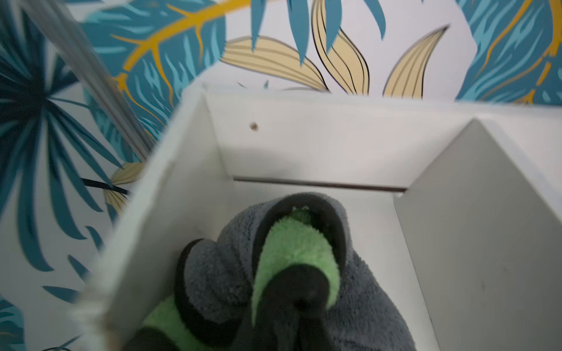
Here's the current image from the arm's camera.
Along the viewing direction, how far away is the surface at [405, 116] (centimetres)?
13.3
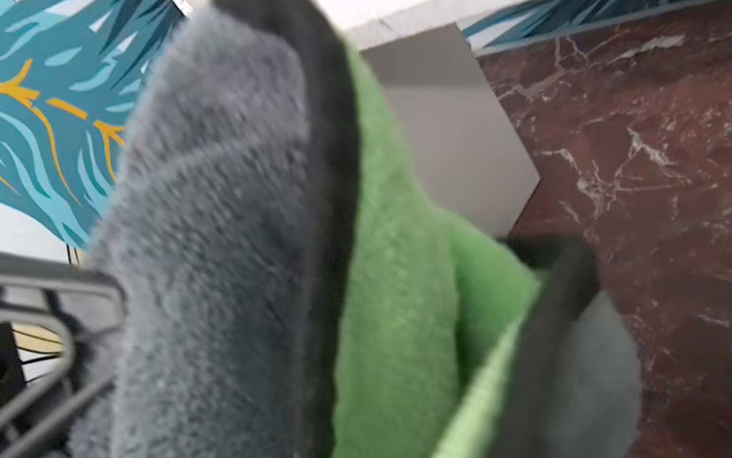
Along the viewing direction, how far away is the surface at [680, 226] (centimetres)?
43.8
